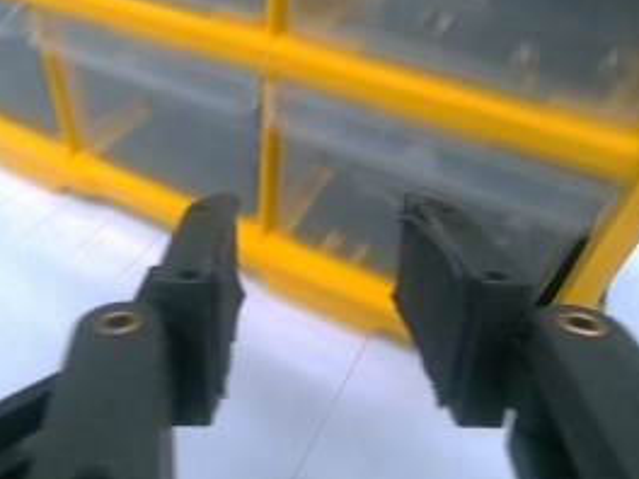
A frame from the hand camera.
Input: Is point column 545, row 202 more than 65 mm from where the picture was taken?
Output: Yes.
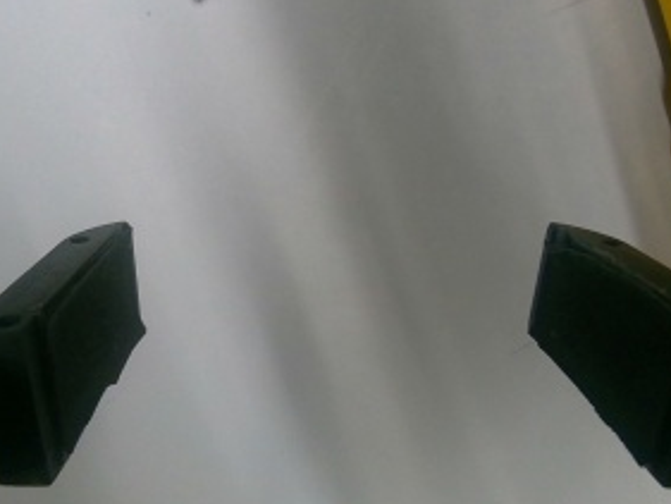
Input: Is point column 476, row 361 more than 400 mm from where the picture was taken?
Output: No.
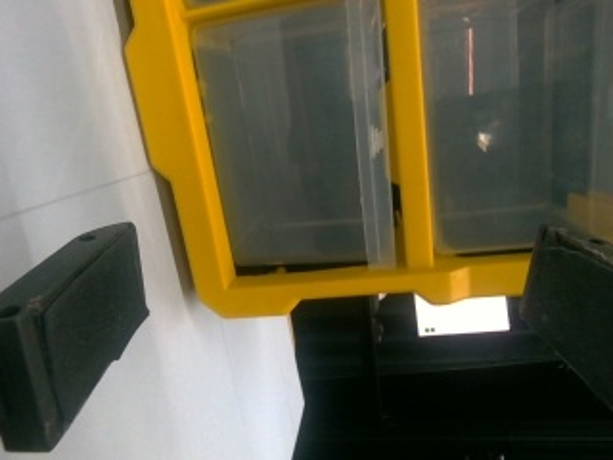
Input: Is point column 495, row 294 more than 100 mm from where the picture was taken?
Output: Yes.
